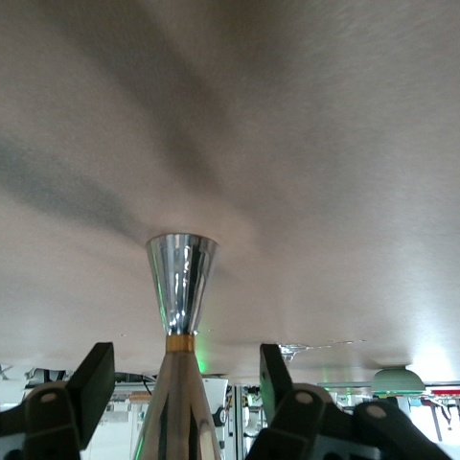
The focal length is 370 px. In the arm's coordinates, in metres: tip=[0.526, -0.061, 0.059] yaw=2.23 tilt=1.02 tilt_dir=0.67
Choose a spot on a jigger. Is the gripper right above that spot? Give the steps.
Jigger: pixel (178, 315)
Spot straight below the gripper: (185, 374)
Gap right in the image ≈ -0.004 m
Gap up in the image ≈ -0.010 m (measured parallel to the ground, though from here the point appears above the landing spot)
Image right, in the arm's axes = (cos(yaw), sin(yaw)) = (cos(2.23), sin(2.23)) = (-0.612, 0.790)
Image up, in the arm's axes = (-sin(yaw), cos(yaw)) = (-0.790, -0.612)
Move = gap right × image right + gap up × image up = -0.004 × (-0.612, 0.790) + (-0.010) × (-0.790, -0.612) = (0.010, 0.003) m
New position = tip + move = (0.526, -0.061) + (0.010, 0.003) = (0.536, -0.058) m
Distance to move = √(0.010² + 0.003²) = 0.010 m
Lined up (within 0.02 m)? 0.010 < 0.02, so yes
